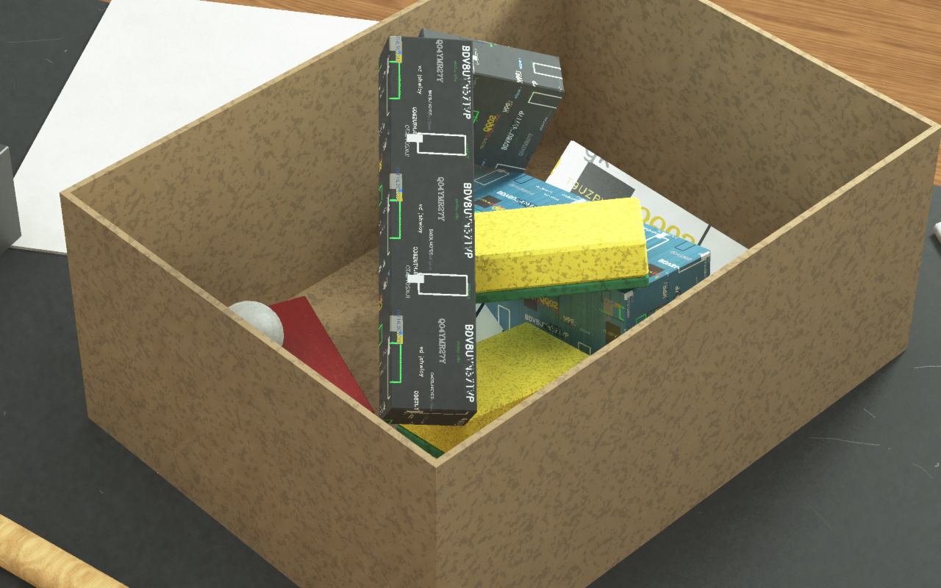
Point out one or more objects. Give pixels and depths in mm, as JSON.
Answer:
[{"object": "box", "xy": [426, 232], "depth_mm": 1304}]

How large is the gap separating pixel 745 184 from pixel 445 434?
326 millimetres

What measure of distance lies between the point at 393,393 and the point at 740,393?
0.741ft

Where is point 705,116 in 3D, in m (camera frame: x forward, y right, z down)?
(1.560, 0.147, -0.111)

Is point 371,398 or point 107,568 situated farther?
point 371,398

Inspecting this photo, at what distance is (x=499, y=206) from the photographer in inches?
57.08

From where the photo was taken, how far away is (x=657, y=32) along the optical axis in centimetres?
155.7

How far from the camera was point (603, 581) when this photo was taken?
1.379m

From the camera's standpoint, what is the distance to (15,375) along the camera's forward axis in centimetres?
150.5

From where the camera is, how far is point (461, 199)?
1.312 metres

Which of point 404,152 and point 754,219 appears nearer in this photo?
point 404,152

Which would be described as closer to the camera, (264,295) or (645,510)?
(645,510)

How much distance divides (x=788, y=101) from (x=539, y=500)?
1.118ft

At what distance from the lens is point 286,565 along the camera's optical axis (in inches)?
54.09

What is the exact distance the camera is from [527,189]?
4.820ft

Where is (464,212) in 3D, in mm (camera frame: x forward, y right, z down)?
(1311, -3, -43)

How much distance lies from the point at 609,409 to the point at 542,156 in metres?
0.402

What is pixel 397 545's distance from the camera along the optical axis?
49.98 inches
